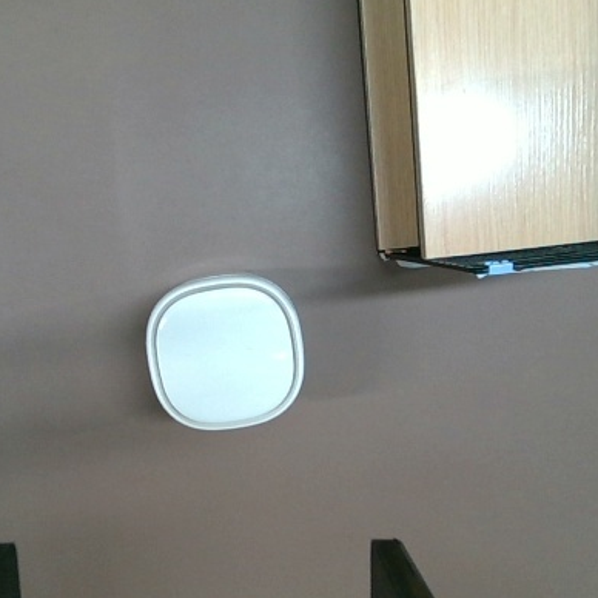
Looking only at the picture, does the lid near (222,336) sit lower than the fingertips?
No.

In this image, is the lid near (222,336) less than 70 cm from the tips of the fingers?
Yes.

